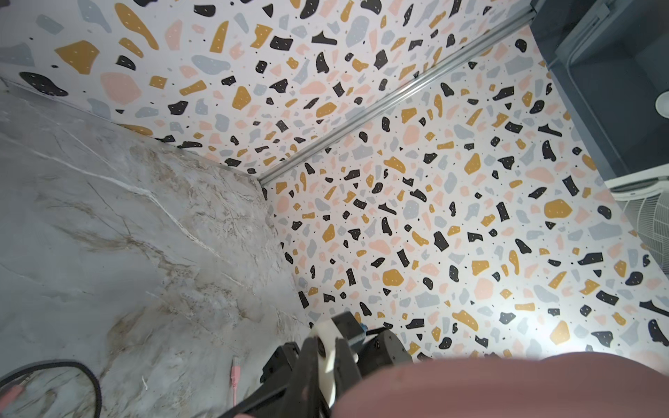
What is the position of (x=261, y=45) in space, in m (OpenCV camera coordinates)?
(-0.128, -0.306, 0.440)

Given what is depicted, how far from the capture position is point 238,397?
0.432m

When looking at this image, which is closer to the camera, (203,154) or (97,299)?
(97,299)

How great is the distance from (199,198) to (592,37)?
314.3 centimetres

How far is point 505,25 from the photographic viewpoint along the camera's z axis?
26.30 inches

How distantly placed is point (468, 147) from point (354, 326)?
719 mm

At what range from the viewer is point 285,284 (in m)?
0.730

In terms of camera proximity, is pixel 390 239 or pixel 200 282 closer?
pixel 200 282

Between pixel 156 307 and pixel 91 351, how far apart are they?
3.53 inches

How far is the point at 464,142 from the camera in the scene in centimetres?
73.2

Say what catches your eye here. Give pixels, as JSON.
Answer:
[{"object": "blurred pink ear cup", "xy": [507, 387]}]

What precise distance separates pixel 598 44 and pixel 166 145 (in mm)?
3309

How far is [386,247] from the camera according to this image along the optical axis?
0.785m

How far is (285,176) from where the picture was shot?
883mm

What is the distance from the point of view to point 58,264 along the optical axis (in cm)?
28.5

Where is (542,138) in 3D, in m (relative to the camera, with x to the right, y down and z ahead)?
(0.620, -0.223, 0.683)

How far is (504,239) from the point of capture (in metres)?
0.703

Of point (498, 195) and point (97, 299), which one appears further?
point (498, 195)
